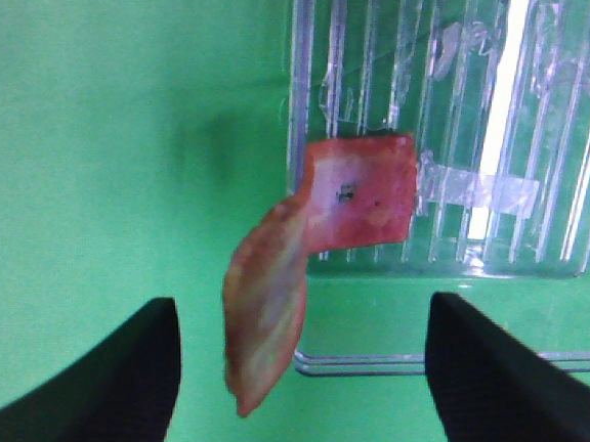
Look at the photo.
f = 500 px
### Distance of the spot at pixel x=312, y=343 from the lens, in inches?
8.6 inches

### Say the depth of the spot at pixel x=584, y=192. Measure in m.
0.198 meters

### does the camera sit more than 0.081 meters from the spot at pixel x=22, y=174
yes

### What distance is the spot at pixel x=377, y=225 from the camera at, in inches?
7.5 inches

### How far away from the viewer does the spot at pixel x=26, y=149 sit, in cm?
17.9 centimeters

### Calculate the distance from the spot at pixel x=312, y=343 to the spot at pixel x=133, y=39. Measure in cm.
13.7 centimeters

